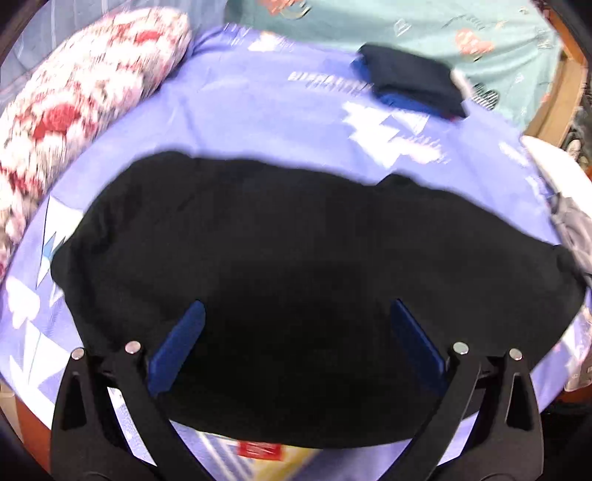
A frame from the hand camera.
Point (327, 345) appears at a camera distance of 11 cm.
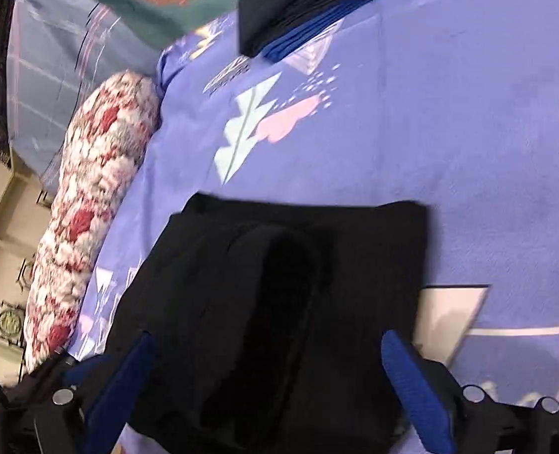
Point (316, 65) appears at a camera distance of 32 cm.
